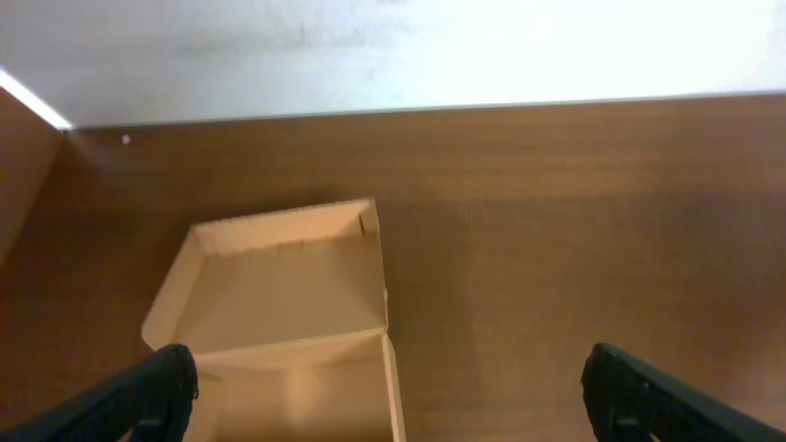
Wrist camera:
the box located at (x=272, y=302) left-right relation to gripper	Left.
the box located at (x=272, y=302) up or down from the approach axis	Down.
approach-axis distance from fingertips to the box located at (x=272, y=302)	234 millimetres.
